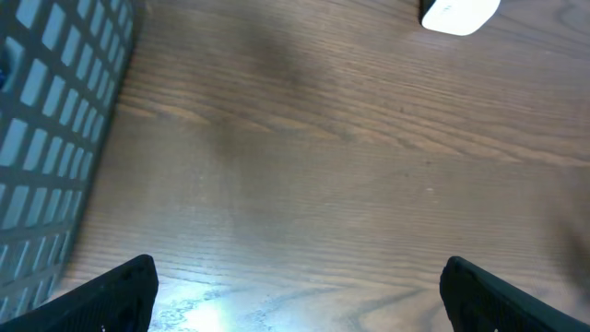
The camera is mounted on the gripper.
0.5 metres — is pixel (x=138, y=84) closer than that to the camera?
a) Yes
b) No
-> a
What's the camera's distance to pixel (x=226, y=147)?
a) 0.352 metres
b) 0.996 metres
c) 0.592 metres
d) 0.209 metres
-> a
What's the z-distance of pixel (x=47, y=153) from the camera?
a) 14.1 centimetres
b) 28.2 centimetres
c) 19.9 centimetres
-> c
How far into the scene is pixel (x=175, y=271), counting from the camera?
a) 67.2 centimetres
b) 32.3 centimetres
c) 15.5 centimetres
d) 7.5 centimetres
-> b
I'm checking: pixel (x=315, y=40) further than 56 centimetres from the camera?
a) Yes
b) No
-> b
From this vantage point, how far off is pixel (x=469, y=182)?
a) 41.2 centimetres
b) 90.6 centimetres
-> a
